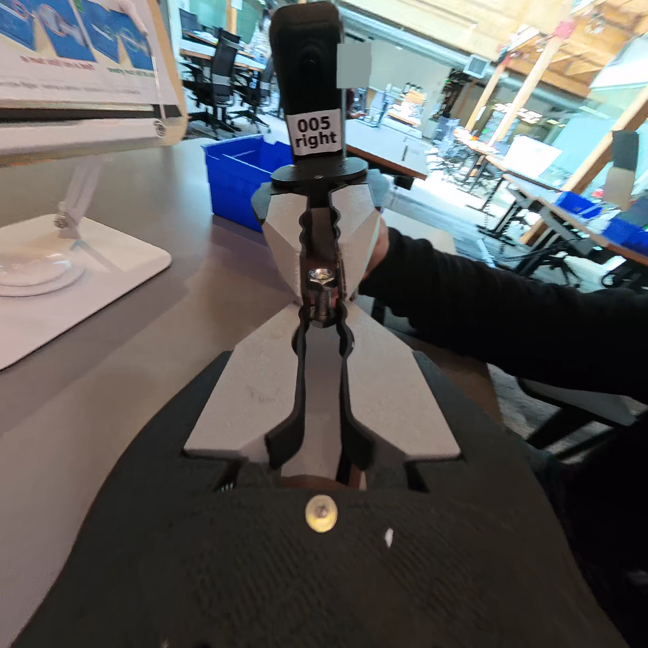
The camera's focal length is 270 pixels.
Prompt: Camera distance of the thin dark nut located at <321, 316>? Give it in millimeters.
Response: 128 millimeters.

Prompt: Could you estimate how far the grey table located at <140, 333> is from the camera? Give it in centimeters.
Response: 26.6 centimeters.

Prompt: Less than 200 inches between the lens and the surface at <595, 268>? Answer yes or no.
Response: Yes.

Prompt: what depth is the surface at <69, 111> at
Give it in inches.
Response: 7.7 inches.

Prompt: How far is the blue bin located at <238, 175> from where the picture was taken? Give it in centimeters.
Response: 41.0 centimeters.

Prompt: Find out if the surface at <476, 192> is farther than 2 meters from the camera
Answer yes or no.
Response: Yes.

